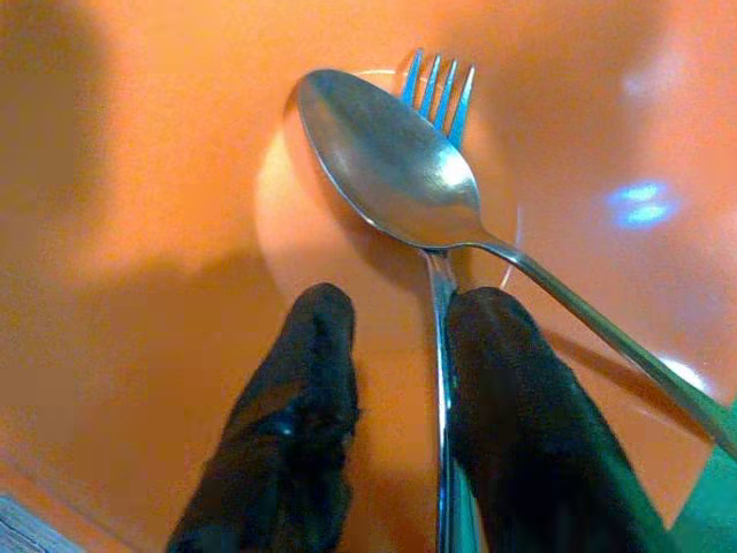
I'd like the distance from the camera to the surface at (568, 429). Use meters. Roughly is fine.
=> 0.06m
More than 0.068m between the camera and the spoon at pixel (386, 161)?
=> yes
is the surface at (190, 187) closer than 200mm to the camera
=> yes
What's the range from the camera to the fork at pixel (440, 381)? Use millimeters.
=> 104mm
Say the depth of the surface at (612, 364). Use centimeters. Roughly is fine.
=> 12cm
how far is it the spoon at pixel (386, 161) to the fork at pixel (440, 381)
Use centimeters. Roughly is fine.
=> 6cm
